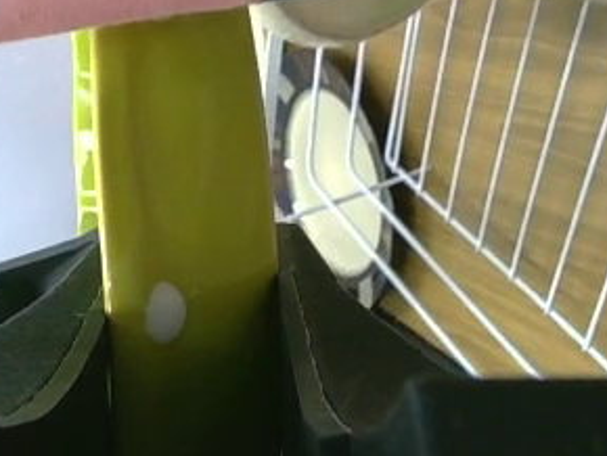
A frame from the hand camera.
distance from camera to the surface at column 86, row 7? Answer in cm.
8.6 cm
Based on this photo, what's the distance between the surface at column 486, row 291 and the surface at column 358, row 266? Answer in cm.
15.1 cm
Distance of the surface at column 80, row 306 from the lens? Answer in cm.
10.2 cm
In this picture, how far from the camera is the surface at column 486, row 291? Answer in cm.
55.1 cm
Which is the more faraway one, the surface at column 358, row 266 or the surface at column 279, row 438?
the surface at column 358, row 266
Estimate depth: the surface at column 245, row 356. Answer in cm.
11.7 cm
Depth reading at the surface at column 268, row 369? Answer in cm.
11.9 cm
